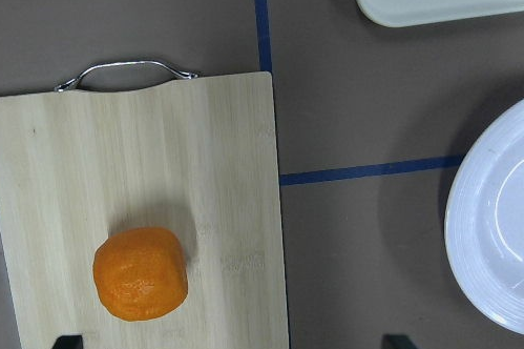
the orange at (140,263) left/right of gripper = left
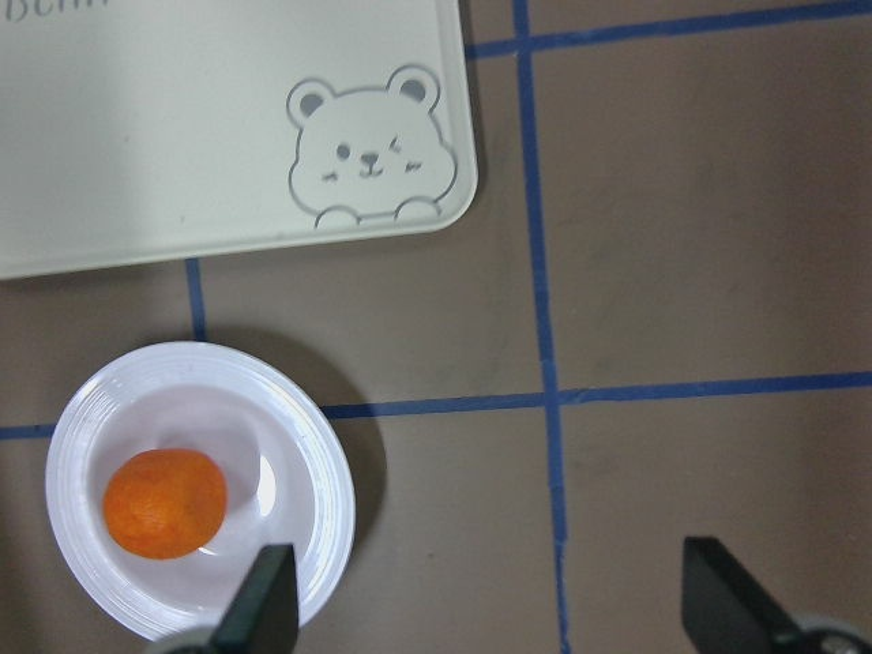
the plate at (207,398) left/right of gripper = left
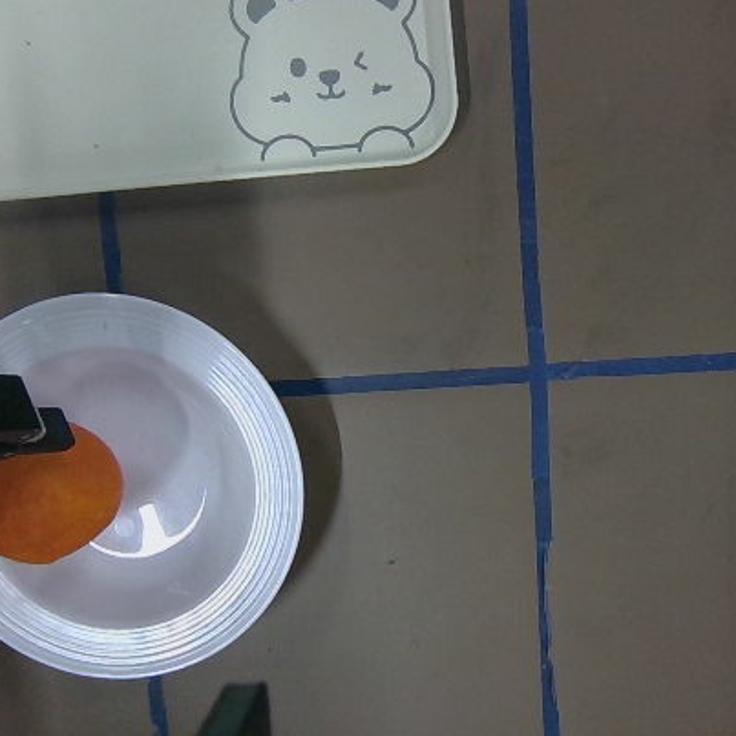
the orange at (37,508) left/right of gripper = left
